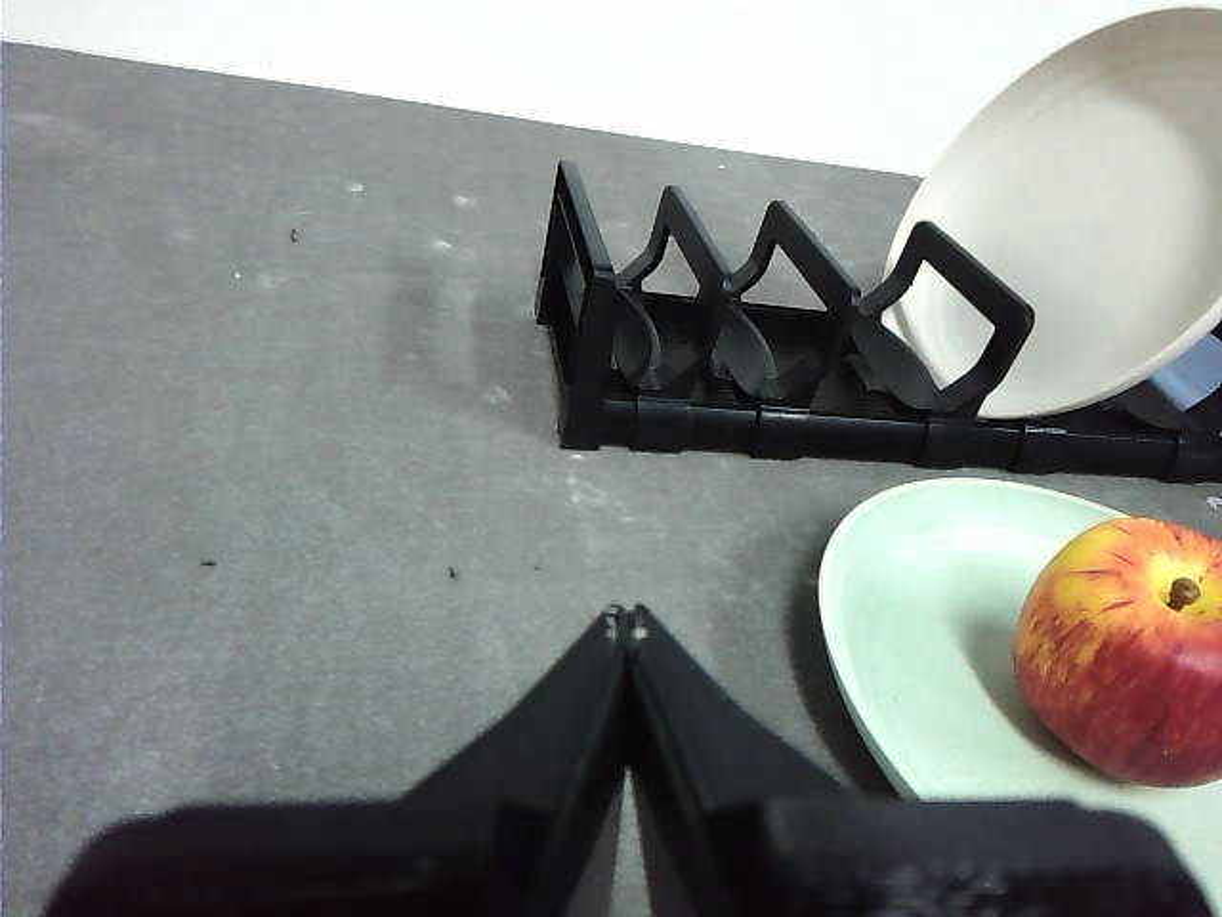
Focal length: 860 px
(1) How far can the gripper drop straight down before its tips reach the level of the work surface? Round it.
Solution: 4 inches
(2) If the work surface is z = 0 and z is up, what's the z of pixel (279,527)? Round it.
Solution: 0 inches
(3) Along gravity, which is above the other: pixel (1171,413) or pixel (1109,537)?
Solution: pixel (1109,537)
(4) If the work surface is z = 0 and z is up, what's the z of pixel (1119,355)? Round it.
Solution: 3 inches
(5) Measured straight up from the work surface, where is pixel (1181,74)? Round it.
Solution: 7 inches
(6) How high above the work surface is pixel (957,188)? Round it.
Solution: 3 inches
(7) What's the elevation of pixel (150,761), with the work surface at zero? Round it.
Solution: 0 inches
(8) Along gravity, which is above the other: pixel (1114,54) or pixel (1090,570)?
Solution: pixel (1114,54)
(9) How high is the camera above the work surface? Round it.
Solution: 8 inches
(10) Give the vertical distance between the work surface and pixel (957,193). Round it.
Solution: 3 inches
